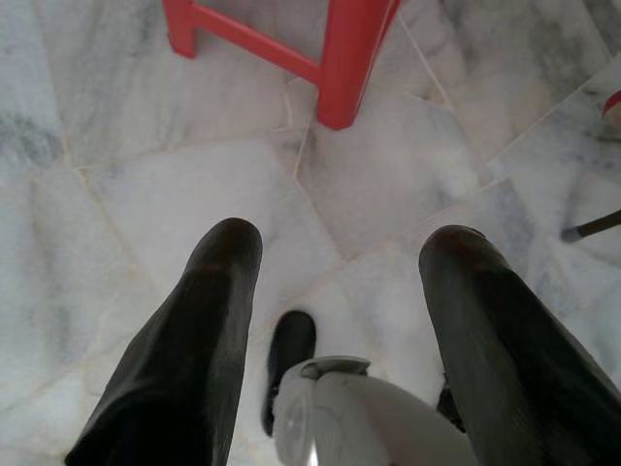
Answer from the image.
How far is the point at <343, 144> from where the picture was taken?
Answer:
approx. 68.9 cm
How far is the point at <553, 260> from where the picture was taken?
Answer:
approx. 71.0 cm
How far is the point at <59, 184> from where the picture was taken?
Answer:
approx. 63.5 cm
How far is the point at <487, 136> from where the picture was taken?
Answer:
approx. 71.9 cm
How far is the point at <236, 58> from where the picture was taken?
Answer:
approx. 67.9 cm
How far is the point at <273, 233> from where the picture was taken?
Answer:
approx. 66.1 cm
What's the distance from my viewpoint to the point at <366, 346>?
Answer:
approx. 65.9 cm
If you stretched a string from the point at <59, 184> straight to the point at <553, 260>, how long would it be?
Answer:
approx. 85.9 cm
